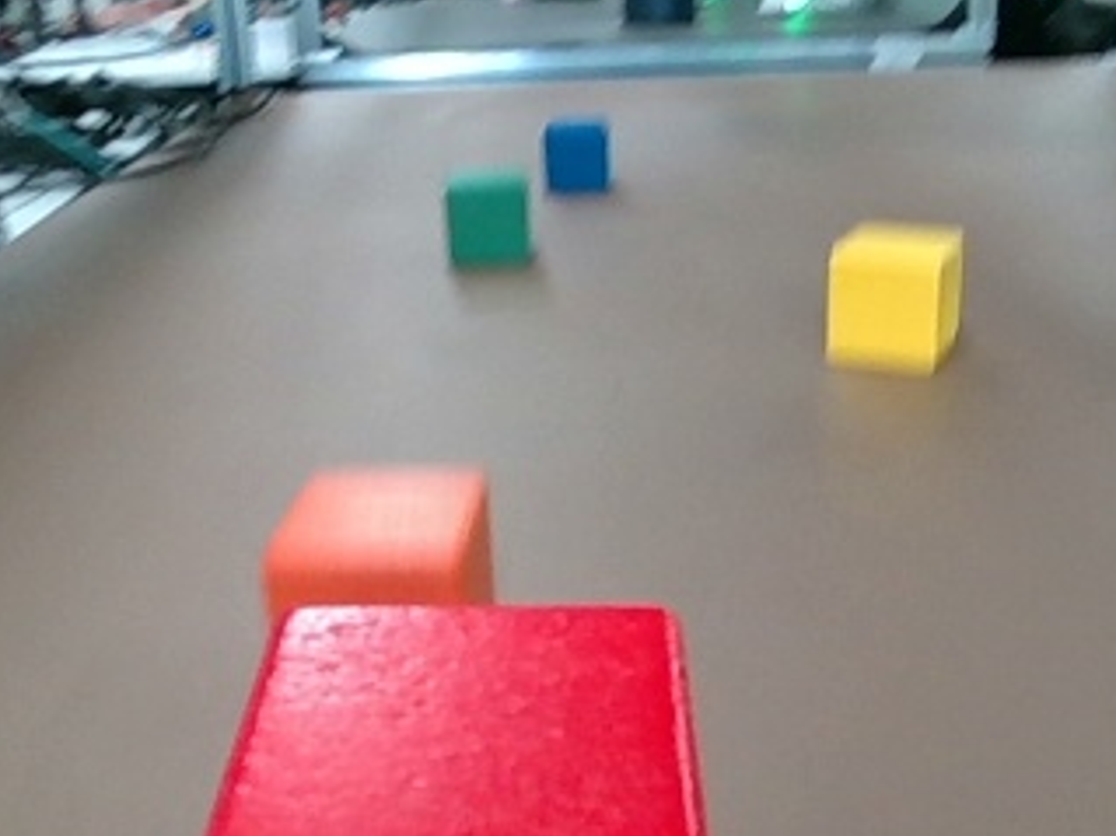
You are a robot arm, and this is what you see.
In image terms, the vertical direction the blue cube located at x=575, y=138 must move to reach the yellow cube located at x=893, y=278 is down.
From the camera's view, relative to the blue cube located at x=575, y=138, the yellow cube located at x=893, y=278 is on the right.
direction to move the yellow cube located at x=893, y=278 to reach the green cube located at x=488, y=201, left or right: left
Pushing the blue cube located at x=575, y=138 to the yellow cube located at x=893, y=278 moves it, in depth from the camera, closer
